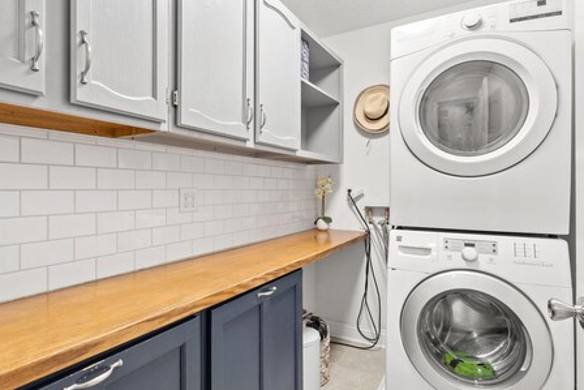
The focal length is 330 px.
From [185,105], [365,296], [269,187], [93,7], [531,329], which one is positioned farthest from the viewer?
[365,296]

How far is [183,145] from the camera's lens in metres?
1.57

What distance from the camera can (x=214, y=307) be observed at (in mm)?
1097

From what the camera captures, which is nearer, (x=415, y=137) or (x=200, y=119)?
(x=200, y=119)

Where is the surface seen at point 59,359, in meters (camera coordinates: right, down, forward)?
(-0.47, 0.33, 0.66)

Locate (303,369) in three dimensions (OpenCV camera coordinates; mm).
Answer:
(51, 907, 1787)

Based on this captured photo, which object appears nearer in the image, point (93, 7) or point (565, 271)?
point (93, 7)

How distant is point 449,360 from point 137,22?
1952mm

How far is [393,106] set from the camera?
1.83 m

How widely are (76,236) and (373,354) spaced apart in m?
2.34

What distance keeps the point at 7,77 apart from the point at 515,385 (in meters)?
2.10

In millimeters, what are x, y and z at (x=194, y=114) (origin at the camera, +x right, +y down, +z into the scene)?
(-378, -315, 1263)

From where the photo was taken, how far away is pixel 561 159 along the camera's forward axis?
1532 millimetres

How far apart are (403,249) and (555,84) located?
1.00 meters

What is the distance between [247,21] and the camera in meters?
1.58

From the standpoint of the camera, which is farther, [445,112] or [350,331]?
[350,331]

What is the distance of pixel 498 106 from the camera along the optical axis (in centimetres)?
168

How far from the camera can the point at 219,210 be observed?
1888 millimetres

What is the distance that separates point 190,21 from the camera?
48.8 inches

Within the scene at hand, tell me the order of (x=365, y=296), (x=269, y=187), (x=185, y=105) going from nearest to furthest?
(x=185, y=105)
(x=269, y=187)
(x=365, y=296)

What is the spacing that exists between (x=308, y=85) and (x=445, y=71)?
85 centimetres

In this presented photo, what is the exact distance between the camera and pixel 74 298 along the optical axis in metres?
1.04

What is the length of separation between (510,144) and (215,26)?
1.43 meters
